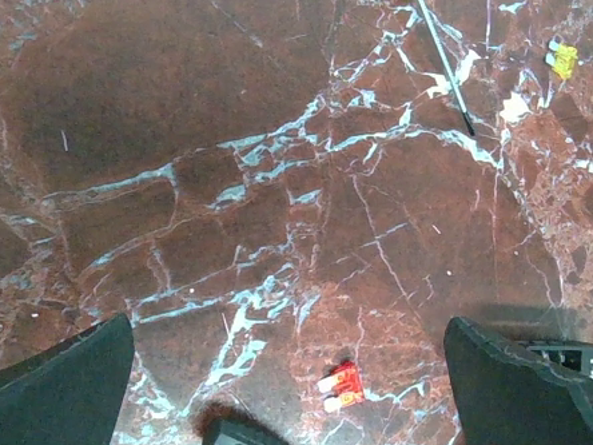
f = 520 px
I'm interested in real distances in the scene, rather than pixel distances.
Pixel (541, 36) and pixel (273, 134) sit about 18 centimetres from each other.
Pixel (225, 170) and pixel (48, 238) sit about 7 centimetres from each other.
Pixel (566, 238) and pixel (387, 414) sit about 15 centimetres from each other.
